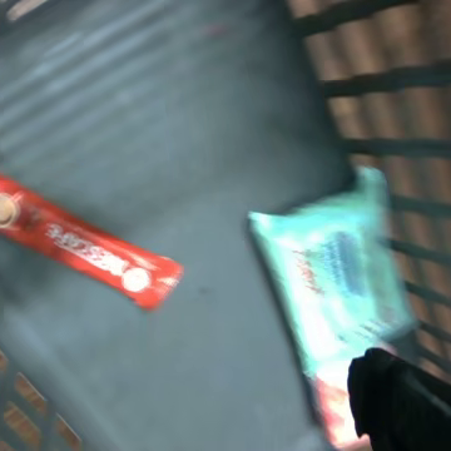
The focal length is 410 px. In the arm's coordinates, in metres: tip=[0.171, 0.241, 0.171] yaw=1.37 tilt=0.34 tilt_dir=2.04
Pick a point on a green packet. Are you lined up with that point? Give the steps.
Green packet: pixel (323, 246)
Where the gripper would land: (98, 227)
Gap right in the picture ≈ 0.126 m
Gap up in the picture ≈ -0.012 m
Picture right, in the arm's axes = (cos(yaw), sin(yaw)) = (cos(1.37), sin(1.37)) = (0.199, 0.980)
Picture up, in the arm's axes = (-sin(yaw), cos(yaw)) = (-0.980, 0.199)
Move = gap right × picture right + gap up × picture up = 0.126 × (0.199, 0.980) + (-0.012) × (-0.980, 0.199) = (0.037, 0.121) m
Goal = tip + move = (0.171, 0.241) + (0.037, 0.121) = (0.208, 0.362) m
Distance to move = √(0.037² + 0.121²) = 0.127 m
Lined up (within 0.02 m)? 0.127 ≥ 0.02, so no
